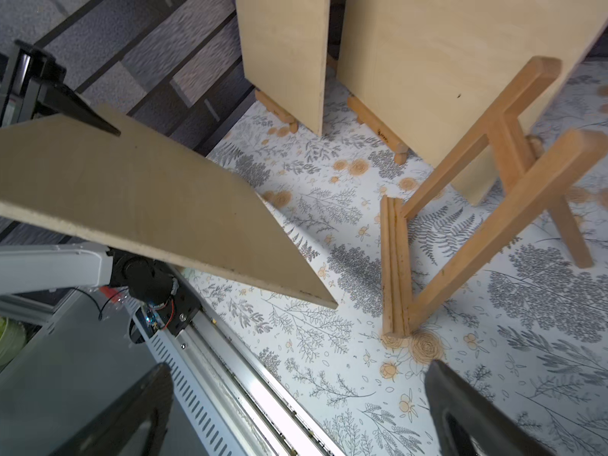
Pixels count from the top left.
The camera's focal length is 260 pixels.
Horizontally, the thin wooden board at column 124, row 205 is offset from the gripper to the left.
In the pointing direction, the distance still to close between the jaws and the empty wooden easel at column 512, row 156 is 5.1 inches.
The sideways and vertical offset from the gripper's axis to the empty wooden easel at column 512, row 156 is 6.2 inches right and 1.9 inches up.
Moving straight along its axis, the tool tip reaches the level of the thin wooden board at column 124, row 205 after 4.7 inches.
